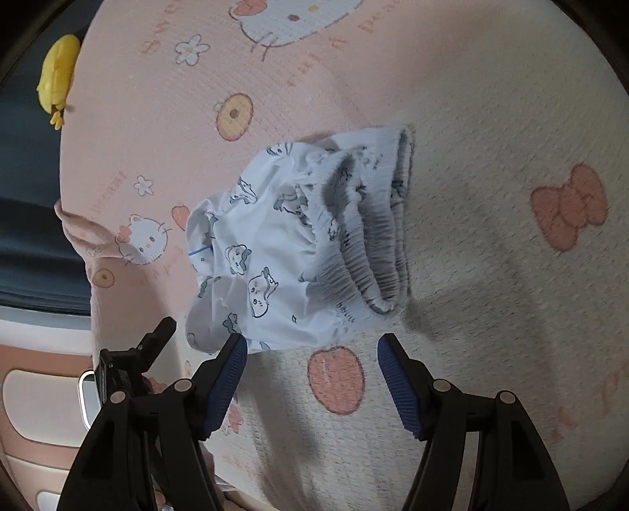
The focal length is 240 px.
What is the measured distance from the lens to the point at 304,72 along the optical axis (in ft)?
0.816

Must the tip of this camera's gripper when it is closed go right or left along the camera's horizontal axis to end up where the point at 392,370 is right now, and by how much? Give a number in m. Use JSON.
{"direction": "right", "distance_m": 0.034}

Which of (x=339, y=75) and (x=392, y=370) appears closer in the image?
(x=392, y=370)

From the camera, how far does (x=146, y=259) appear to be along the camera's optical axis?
0.595 metres

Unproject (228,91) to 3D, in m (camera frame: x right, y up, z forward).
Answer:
(-0.142, 0.293, 0.300)

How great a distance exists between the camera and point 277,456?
246 millimetres

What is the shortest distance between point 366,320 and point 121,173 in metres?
0.637

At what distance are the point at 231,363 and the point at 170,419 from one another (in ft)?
0.148

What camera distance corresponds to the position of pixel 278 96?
275 mm

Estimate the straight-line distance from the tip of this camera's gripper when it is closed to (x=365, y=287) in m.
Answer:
0.059

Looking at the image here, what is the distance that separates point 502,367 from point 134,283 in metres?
0.771

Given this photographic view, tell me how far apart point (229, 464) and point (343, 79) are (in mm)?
664

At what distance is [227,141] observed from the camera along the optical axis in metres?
0.343

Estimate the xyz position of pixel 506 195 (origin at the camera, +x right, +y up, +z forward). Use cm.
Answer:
(12.0, 4.6, 11.1)

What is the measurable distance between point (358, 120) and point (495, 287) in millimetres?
184

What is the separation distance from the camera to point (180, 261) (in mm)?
537

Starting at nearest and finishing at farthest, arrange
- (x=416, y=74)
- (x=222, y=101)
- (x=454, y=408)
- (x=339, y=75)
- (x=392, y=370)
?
(x=454, y=408) → (x=392, y=370) → (x=416, y=74) → (x=339, y=75) → (x=222, y=101)

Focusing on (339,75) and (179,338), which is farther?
(179,338)

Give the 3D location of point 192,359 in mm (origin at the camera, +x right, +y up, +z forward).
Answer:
(-272, -200, 462)

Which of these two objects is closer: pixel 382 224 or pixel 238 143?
pixel 382 224

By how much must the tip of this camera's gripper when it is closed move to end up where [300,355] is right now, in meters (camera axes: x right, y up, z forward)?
(-0.015, -0.048, 0.099)

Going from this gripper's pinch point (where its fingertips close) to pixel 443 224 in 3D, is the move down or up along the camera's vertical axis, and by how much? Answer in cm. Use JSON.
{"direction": "up", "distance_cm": 6.6}

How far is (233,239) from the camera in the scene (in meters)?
0.319

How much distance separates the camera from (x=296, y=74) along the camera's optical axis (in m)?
0.255

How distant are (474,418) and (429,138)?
0.583 feet

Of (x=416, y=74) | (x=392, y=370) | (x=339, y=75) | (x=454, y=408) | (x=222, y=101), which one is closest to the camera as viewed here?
(x=454, y=408)

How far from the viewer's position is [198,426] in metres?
0.062
